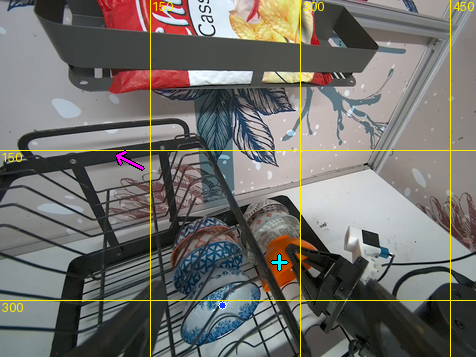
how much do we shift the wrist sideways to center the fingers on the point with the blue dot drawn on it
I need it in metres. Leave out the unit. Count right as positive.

-0.055

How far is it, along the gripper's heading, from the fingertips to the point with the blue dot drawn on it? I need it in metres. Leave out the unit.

0.115

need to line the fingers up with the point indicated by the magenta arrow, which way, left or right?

left

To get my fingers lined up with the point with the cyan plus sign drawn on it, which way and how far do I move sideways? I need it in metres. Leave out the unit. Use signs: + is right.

+0.030

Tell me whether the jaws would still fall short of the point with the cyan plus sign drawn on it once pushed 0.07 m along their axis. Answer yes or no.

Yes.

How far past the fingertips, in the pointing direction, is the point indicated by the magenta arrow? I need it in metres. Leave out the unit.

0.175

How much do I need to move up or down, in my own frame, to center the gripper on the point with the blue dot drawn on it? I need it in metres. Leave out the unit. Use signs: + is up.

-0.196

